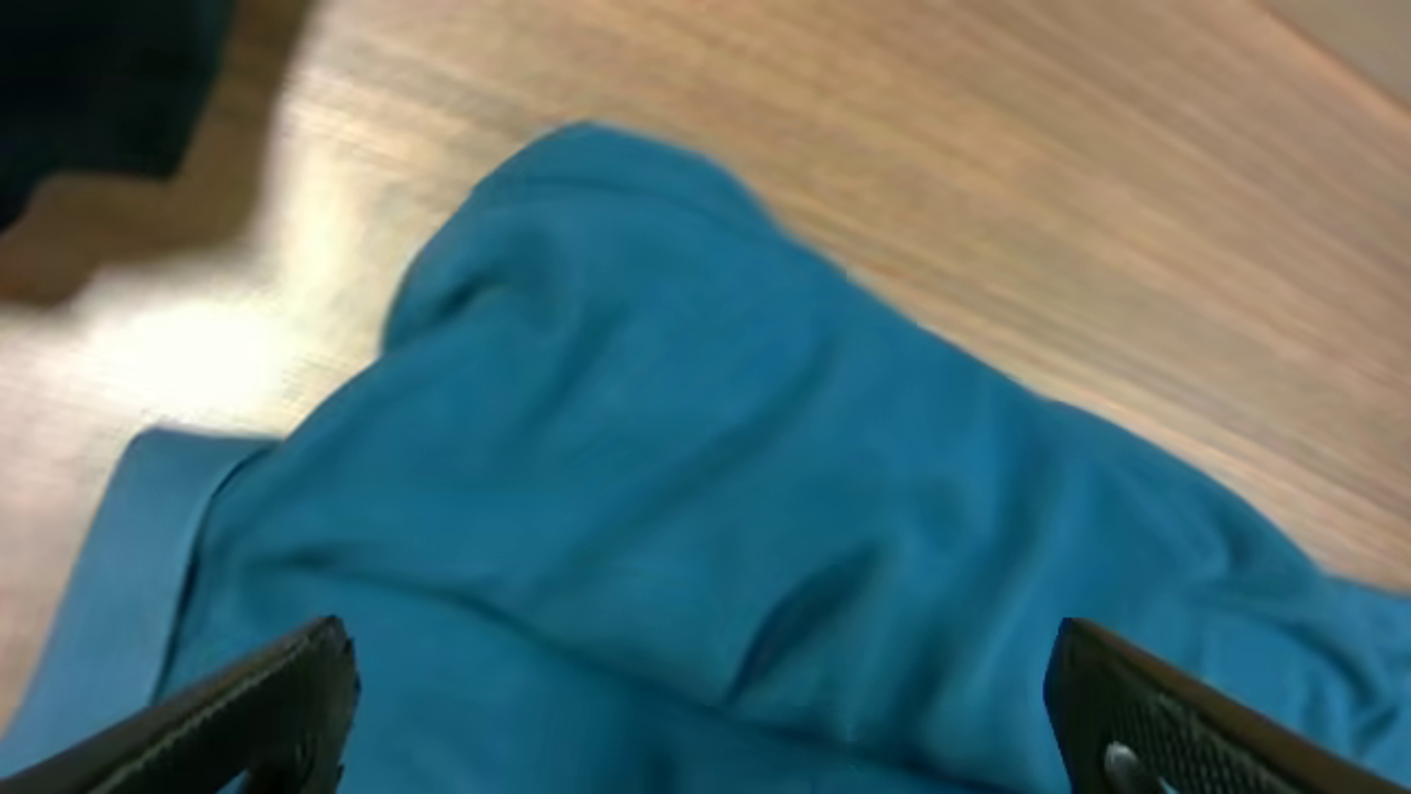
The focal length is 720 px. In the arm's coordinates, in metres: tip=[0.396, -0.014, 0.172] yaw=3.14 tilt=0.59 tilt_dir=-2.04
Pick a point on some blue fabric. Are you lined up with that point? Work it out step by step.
Blue fabric: pixel (702, 537)
Where the gripper would land: (569, 520)
Gap right in the image ~ 0.050 m
Gap up in the image ~ -0.007 m
Image right, in the arm's axes = (cos(yaw), sin(yaw)) = (cos(3.14), sin(3.14)) = (-1.000, 0.002)
Image up, in the arm's axes = (-sin(yaw), cos(yaw)) = (-0.002, -1.000)
Move = gap right * image right + gap up * image up = 0.050 * (-1.000, 0.002) + (-0.007) * (-0.002, -1.000) = (-0.050, 0.007) m
Target = tip + move = (0.396, -0.014) + (-0.050, 0.007) = (0.346, -0.007) m
Distance to move = sqrt((-0.050)**2 + 0.007**2) = 0.050 m
Lined up (within 0.02 m)? 0.050 >= 0.02, so no
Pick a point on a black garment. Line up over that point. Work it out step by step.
Black garment: pixel (111, 62)
Where the gripper would land: (569, 520)
Gap right in the image ~ -0.131 m
Gap up in the image ~ 0.132 m
Image right, in the arm's axes = (cos(yaw), sin(yaw)) = (cos(3.14), sin(3.14)) = (-1.000, 0.002)
Image up, in the arm's axes = (-sin(yaw), cos(yaw)) = (-0.002, -1.000)
Move = gap right * image right + gap up * image up = -0.131 * (-1.000, 0.002) + 0.132 * (-0.002, -1.000) = (0.131, -0.132) m
Target = tip + move = (0.396, -0.014) + (0.131, -0.132) = (0.527, -0.146) m
Distance to move = sqrt(0.131**2 + (-0.132)**2) = 0.186 m
Lined up to begin with (within 0.02 m)? 0.186 >= 0.02, so no
